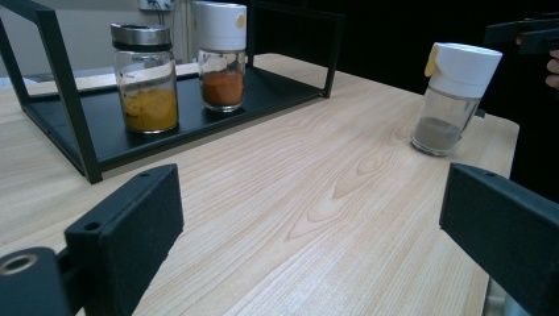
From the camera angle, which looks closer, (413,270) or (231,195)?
(413,270)

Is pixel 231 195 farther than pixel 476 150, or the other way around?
pixel 476 150

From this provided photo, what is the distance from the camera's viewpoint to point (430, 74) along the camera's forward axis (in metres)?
0.355

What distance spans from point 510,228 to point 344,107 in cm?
46.5

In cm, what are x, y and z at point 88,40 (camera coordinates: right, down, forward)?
(-91.9, -57.3, 137.3)

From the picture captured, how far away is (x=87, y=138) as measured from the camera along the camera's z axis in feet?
0.797

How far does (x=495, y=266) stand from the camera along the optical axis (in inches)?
2.97

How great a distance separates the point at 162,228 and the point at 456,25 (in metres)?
0.968

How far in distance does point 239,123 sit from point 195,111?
0.209 ft

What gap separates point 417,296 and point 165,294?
0.543ft

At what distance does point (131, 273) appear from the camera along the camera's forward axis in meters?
0.069

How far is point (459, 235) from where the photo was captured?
88 mm

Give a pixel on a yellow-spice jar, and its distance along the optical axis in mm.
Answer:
(144, 79), 303 mm

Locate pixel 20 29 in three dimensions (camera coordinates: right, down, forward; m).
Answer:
(-1.076, -0.537, 1.186)

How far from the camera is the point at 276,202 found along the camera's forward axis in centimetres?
26.5

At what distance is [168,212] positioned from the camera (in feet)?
0.291

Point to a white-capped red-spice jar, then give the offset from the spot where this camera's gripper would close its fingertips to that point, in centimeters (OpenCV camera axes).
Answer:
(222, 59), offset (-8.4, -13.6, 25.8)

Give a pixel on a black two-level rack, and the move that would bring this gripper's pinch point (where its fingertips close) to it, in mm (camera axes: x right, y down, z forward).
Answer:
(277, 92), offset (-12, -123, 392)

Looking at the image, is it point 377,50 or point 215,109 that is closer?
point 215,109

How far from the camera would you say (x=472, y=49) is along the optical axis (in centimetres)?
32.8
